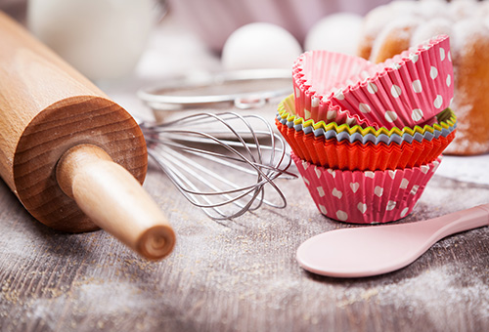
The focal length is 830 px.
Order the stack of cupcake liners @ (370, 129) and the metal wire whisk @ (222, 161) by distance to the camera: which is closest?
The stack of cupcake liners.
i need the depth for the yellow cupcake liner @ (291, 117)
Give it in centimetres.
31.8 centimetres.
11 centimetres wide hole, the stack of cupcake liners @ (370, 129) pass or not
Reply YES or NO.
YES.
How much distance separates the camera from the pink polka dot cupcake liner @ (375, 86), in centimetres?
30.3 centimetres.
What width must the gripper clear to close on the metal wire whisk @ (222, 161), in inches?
1.9 inches.
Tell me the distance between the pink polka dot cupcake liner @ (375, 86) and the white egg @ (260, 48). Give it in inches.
8.3 inches.
